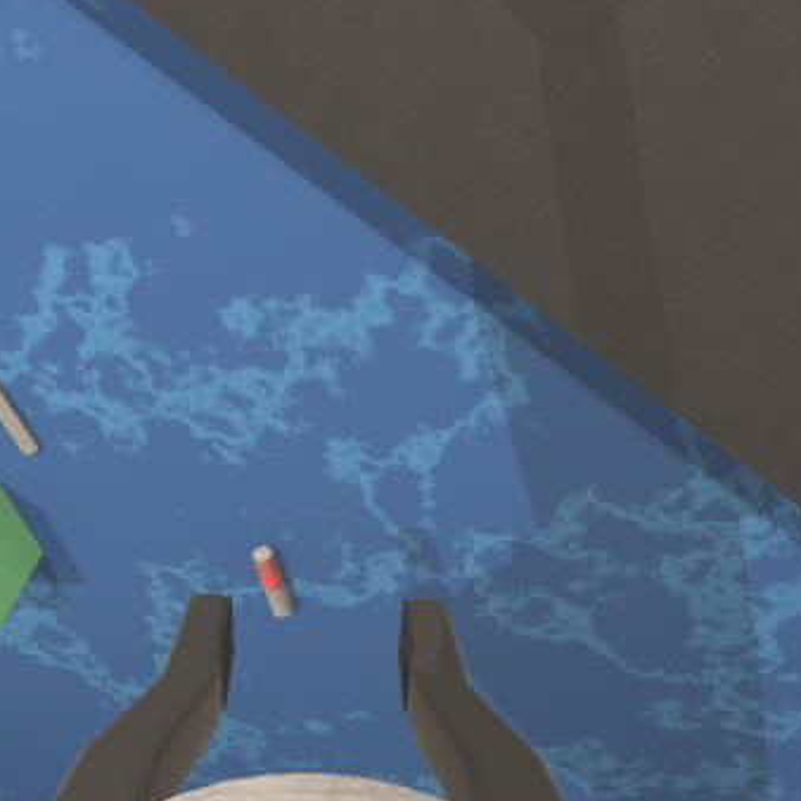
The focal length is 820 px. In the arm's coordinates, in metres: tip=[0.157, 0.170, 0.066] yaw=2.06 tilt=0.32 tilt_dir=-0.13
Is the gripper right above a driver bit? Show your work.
Driver bit: pixel (3, 411)
Spot straight below the gripper: (404, 283)
Offset right in the image ≈ -0.169 m
Offset up in the image ≈ -0.084 m
Image right, in the arm's axes = (cos(yaw), sin(yaw)) = (cos(2.06), sin(2.06)) = (-0.470, 0.883)
Image up, in the arm's axes = (-sin(yaw), cos(yaw)) = (-0.883, -0.470)
Move = offset right × image right + offset up × image up = -0.169 × (-0.470, 0.883) + (-0.084) × (-0.883, -0.470) = (0.154, -0.110) m
Target = tip + move = (0.157, 0.170) + (0.154, -0.110) = (0.311, 0.060) m
Length of the move = √(0.154² + (-0.110)²) = 0.189 m
Lined up (within 0.02 m)? 0.189 ≥ 0.02, so no
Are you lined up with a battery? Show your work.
Battery: pixel (273, 581)
Spot straight below the gripper: (404, 283)
Offset right in the image ≈ -0.049 m
Offset up in the image ≈ -0.168 m
Image right, in the arm's axes = (cos(yaw), sin(yaw)) = (cos(2.06), sin(2.06)) = (-0.470, 0.883)
Image up, in the arm's axes = (-sin(yaw), cos(yaw)) = (-0.883, -0.470)
Move = offset right × image right + offset up × image up = -0.049 × (-0.470, 0.883) + (-0.168) × (-0.883, -0.470) = (0.171, 0.036) m
Target = tip + move = (0.157, 0.170) + (0.171, 0.036) = (0.328, 0.206) m
Length of the move = √(0.171² + 0.036²) = 0.175 m
Lined up (within 0.02 m)? 0.175 ≥ 0.02, so no
